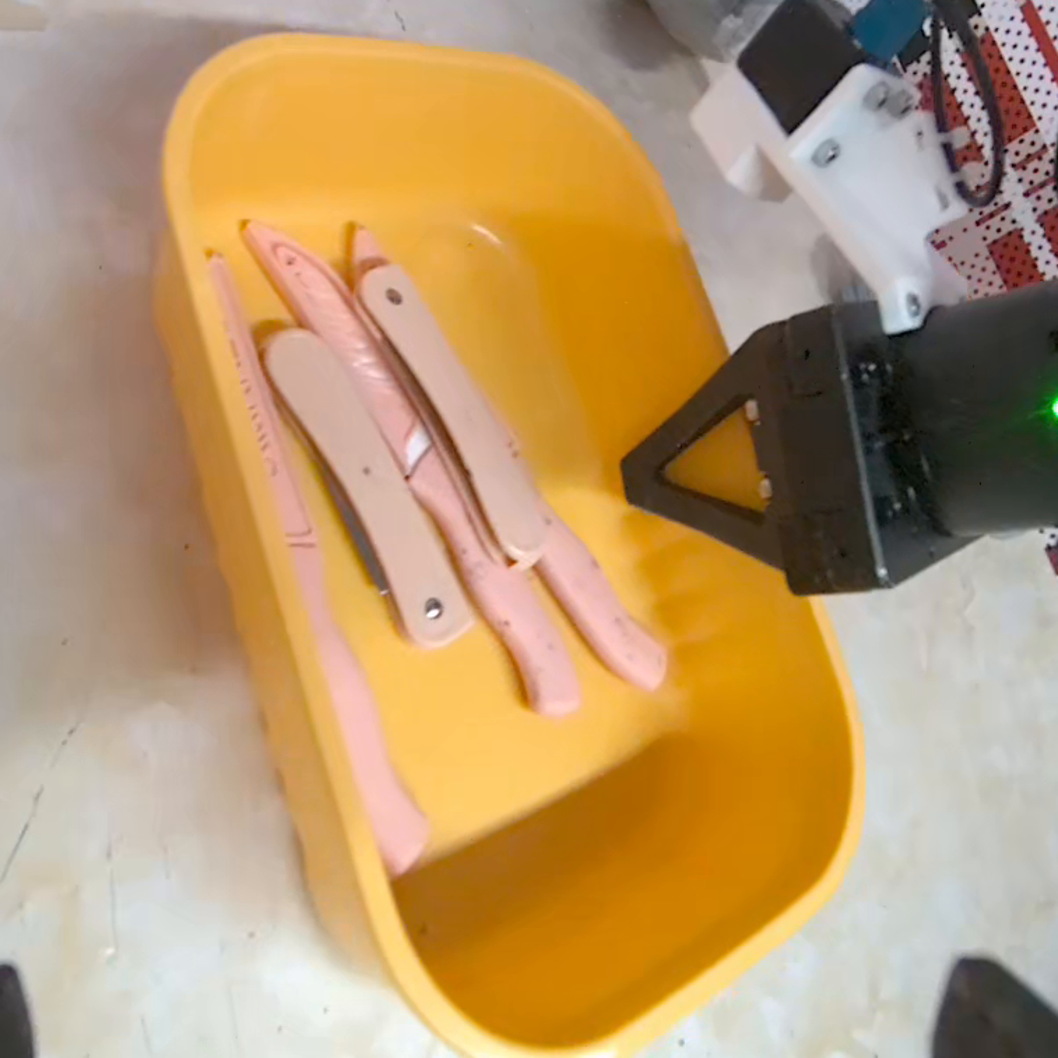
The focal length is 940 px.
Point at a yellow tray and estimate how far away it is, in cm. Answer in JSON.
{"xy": [646, 833], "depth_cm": 30.1}
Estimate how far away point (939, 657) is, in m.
0.45
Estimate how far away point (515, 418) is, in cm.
33.9
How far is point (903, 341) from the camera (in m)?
0.24
